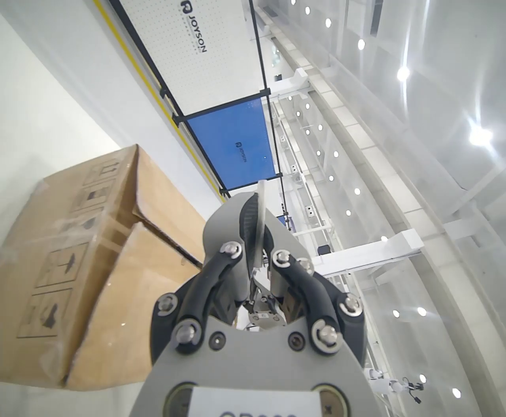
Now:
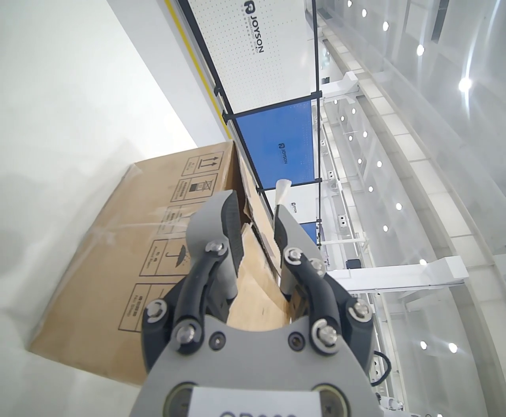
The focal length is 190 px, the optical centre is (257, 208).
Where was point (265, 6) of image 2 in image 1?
[202, 5]
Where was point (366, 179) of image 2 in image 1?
[326, 170]
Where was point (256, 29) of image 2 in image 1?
[196, 29]
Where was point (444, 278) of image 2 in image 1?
[403, 250]
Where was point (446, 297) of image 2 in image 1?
[408, 267]
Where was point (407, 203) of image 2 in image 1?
[364, 188]
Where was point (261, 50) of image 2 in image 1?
[203, 50]
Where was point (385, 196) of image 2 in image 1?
[344, 183]
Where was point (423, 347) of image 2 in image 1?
[396, 315]
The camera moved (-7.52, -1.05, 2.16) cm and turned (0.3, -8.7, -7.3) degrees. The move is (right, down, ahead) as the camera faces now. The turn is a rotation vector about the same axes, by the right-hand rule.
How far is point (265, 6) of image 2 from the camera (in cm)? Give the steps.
In image 1: (202, 5)
Lens distortion: too large to triangulate
Depth ≈ 146.3 cm
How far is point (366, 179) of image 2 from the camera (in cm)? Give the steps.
In image 1: (326, 170)
Lens distortion: small
With the camera's turn undone = (326, 170) rotated by (-0.3, 8.7, 7.3) degrees = (365, 180)
Shift in x = 365 - 366 = -1 px, too small to triangulate
Depth ≈ 717.0 cm
